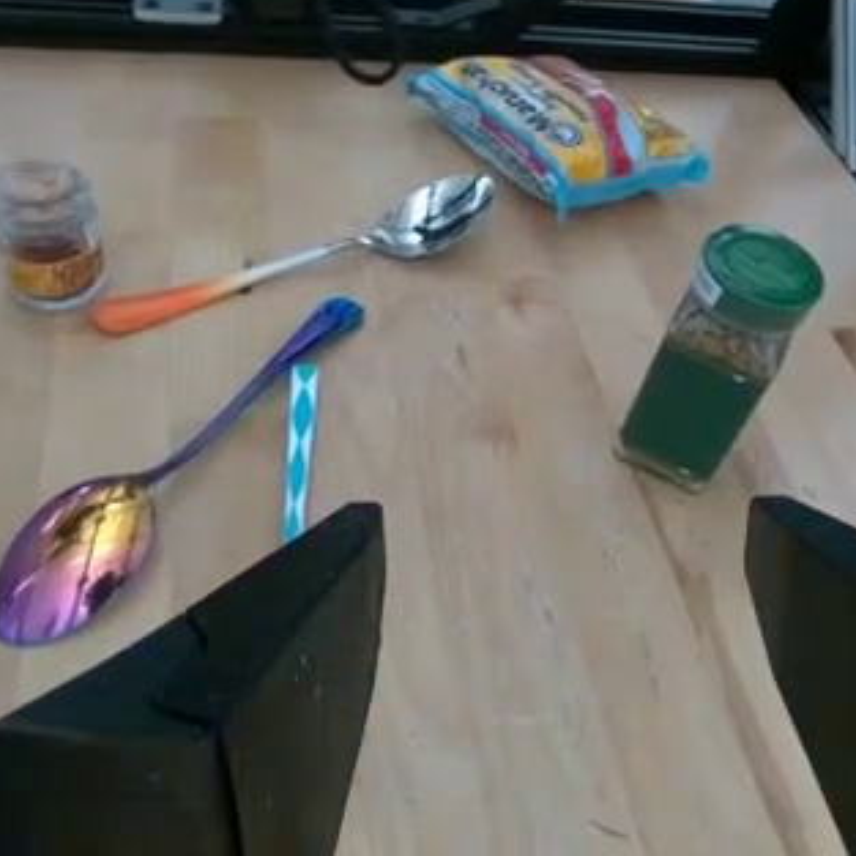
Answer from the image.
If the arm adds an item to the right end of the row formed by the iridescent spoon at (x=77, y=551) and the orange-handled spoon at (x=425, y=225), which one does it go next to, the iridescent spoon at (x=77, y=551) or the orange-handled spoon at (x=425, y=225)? the orange-handled spoon
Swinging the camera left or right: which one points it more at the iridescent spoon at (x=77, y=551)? left
